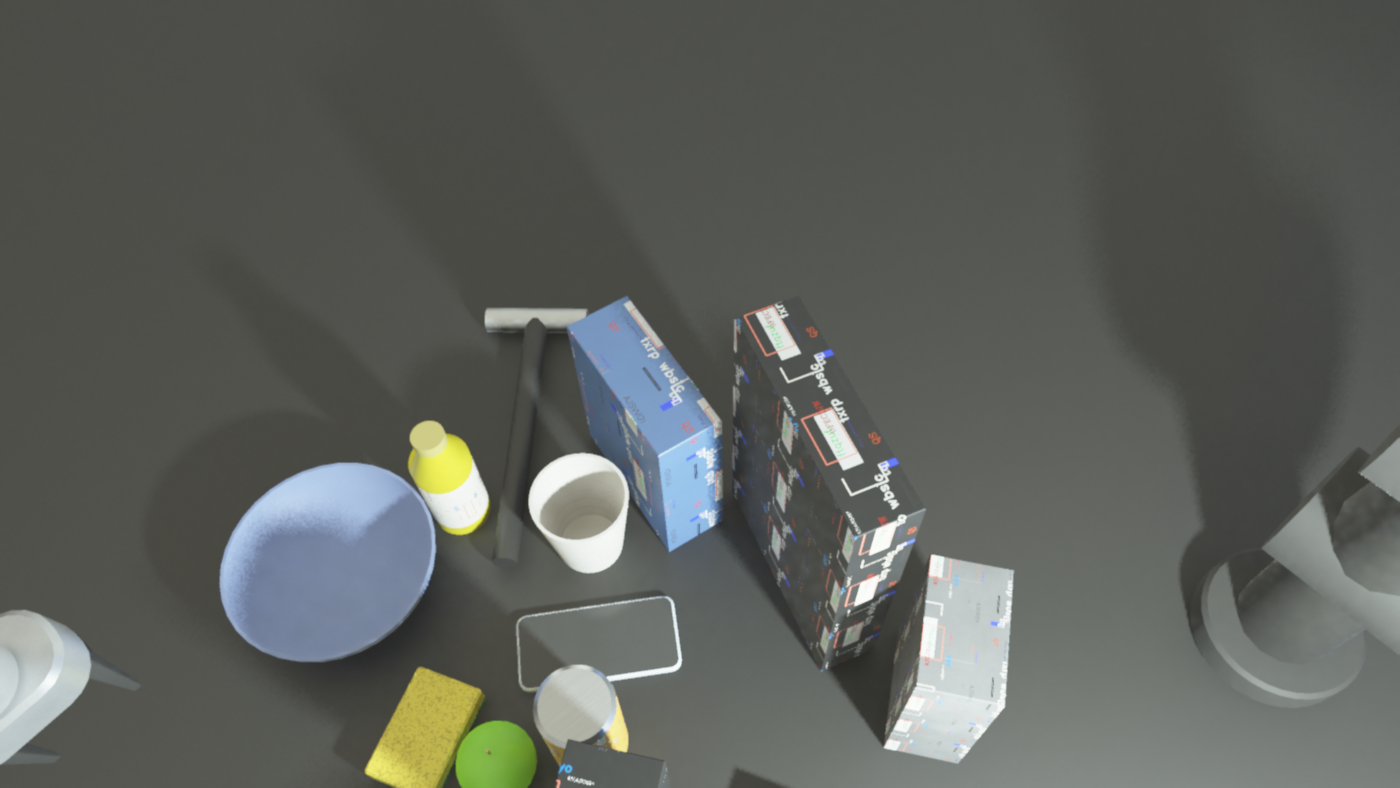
Which one is less deep in the scene, the cup at (581,510) or the box at (650,421)? Reply in plain English.

The nearer to the camera, of the cup at (581,510) and the box at (650,421), is the box.

Where along the depth axis is the sponge at (426,732), counting from the camera? Reply in plain English.

Relative to the camera, the sponge at (426,732) sits at a depth of 91.0 centimetres.

Farther one, the surface at (1212,222) or the phone at (600,640)? Reply in plain English.

Of the surface at (1212,222) and the phone at (600,640), the one with the larger depth is the surface at (1212,222).

Please compute the straight-line distance between the sponge at (426,732) and the phone at (600,640). Reply in plain English.

Measured point to point, the sponge at (426,732) and the phone at (600,640) are 17.0 centimetres apart.

